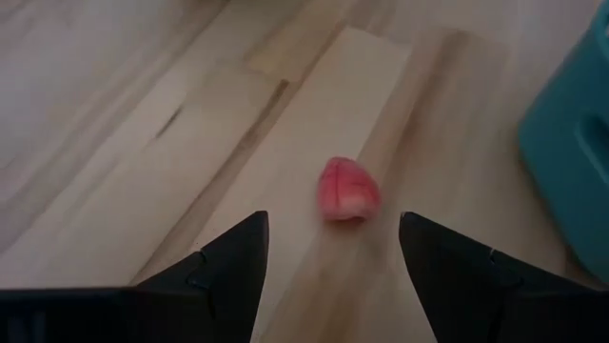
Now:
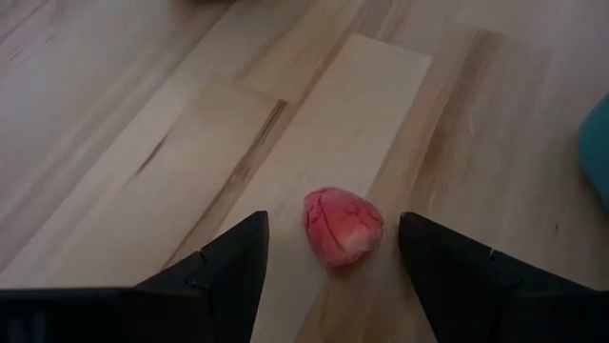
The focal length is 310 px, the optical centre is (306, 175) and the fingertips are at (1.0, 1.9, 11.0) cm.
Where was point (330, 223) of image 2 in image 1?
[339, 182]
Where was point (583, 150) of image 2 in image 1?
[523, 138]
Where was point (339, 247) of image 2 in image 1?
[337, 203]
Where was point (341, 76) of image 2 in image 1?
[336, 62]
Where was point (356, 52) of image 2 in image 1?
[349, 42]
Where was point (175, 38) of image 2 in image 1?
[180, 28]
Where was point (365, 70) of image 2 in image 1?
[357, 57]
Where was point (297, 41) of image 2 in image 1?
[297, 29]
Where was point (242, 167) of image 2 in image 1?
[250, 134]
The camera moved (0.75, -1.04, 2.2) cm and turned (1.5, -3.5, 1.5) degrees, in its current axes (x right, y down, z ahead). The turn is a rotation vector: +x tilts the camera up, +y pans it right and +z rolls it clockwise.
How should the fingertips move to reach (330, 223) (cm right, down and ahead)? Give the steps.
Match in image 1: (339, 182)
Lens distortion: small
Corrected for the turn = (339, 182) rotated by (-1.5, 3.5, -1.5) degrees = (359, 189)
Disparity in y = 189 - 223 = -34 px
Pixels from centre = 189 - 175 = 14 px
Depth = (focal length * move down - pixels from centre * move ahead) / disparity = (310 * (-1.04) - 14 * 2.2) / (-34) = (-322.4 - 30.8) / (-34) = -353.2 / (-34) = 10.4 cm
Right of the camera = (x - centre x) * depth / focal length = (330 - 306) * 10.4 / 310 = 0.8 cm
Down from the camera = (y - centre y) * depth / focal length = (223 - 175) * 10.4 / 310 = 1.6 cm
Offset = (right, down, depth) - fingertips = (0.8, 1.6, 10.4) - (1.0, 1.9, 11.0) = (-0.2, -0.3, -0.6) cm
Would the fingertips close on that exact spot? yes
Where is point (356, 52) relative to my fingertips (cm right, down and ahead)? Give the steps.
Match in image 1: (349, 42)
Lens distortion: small
Corrected for the turn = (349, 42) rotated by (-1.5, 3.5, -1.5) degrees = (365, 49)
Disparity in x = 365 - 356 = 9 px, too small to triangulate
Depth ~ 14.5 cm
Right of the camera = (x - centre x) * depth / focal length = (356 - 306) * 14.5 / 310 = 2.3 cm
Down from the camera = (y - centre y) * depth / focal length = (52 - 175) * 14.5 / 310 = -5.8 cm
Offset = (right, down, depth) - fingertips = (2.3, -5.8, 14.5) - (1.0, 1.9, 11.0) = (1.3, -7.7, 3.5) cm
Would the fingertips close on that exact spot? no
